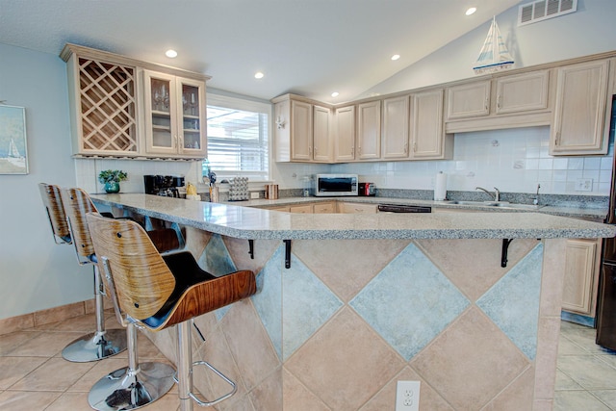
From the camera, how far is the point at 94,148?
8.86ft

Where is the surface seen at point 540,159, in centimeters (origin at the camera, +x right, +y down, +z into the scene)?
(238, -47, 332)

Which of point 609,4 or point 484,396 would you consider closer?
point 484,396

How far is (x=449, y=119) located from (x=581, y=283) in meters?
2.00

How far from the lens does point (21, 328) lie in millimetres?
2688

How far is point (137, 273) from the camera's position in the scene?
1103 mm

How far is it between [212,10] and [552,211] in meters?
3.32

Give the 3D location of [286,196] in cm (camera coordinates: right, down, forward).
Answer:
(-30, -12, 450)

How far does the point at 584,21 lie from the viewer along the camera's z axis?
3.02 meters

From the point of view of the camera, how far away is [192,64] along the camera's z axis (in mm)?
3162

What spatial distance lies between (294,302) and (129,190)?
261cm

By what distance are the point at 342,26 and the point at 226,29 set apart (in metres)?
1.08

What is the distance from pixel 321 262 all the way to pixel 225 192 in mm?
2856

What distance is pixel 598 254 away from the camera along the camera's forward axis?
2.59 meters

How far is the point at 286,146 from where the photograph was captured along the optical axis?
13.8ft

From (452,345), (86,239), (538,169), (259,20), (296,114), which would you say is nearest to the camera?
(452,345)

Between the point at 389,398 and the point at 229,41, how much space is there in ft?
9.81

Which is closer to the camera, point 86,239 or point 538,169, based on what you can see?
point 86,239

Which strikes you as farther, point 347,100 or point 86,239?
point 347,100

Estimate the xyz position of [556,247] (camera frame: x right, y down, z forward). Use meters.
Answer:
(0.95, 0.16, 1.24)

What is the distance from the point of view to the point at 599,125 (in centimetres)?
276

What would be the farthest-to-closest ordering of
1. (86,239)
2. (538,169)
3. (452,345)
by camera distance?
1. (538,169)
2. (86,239)
3. (452,345)

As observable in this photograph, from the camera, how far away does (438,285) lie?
126 centimetres
